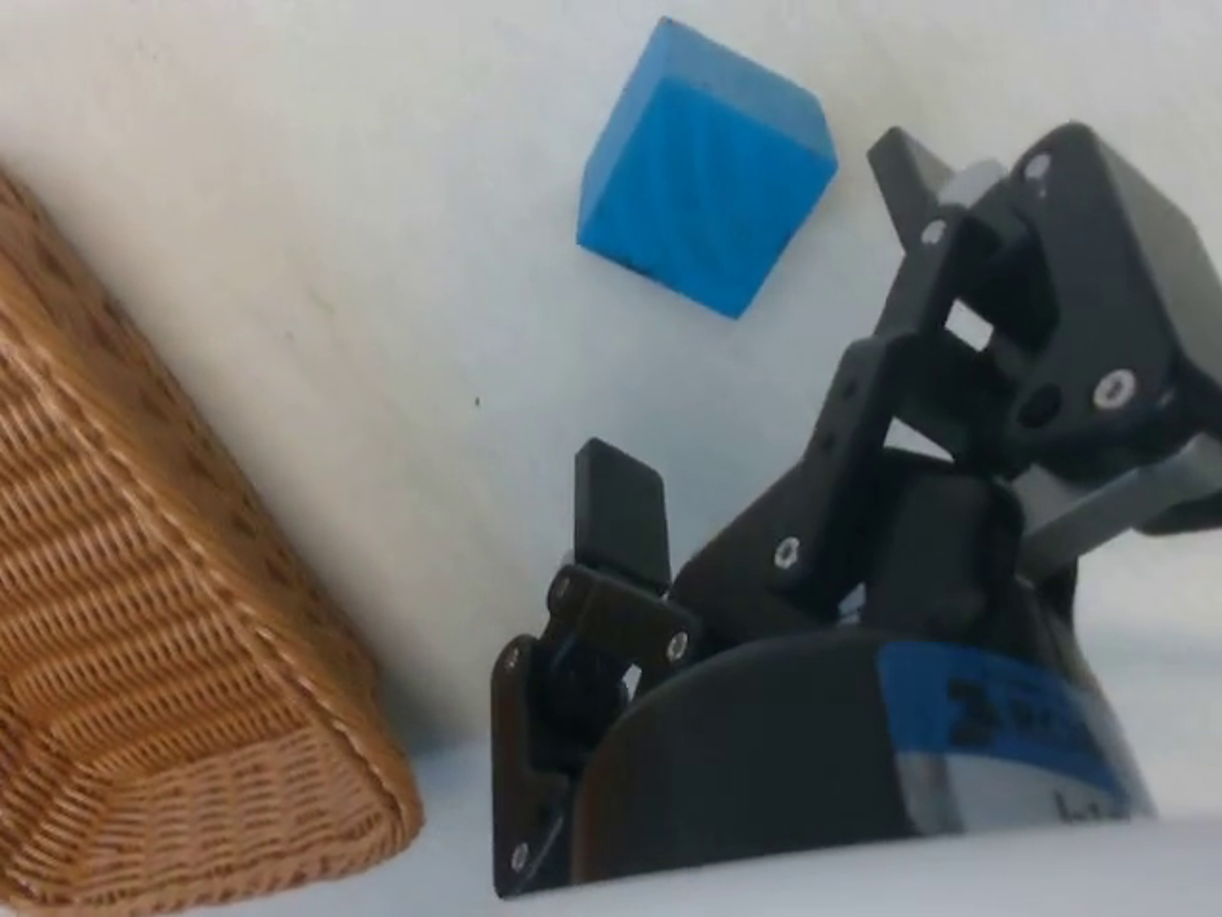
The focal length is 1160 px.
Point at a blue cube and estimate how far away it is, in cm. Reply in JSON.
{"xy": [711, 163], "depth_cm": 28.4}
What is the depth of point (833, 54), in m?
0.316
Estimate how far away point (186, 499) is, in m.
0.335
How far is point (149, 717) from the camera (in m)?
0.460
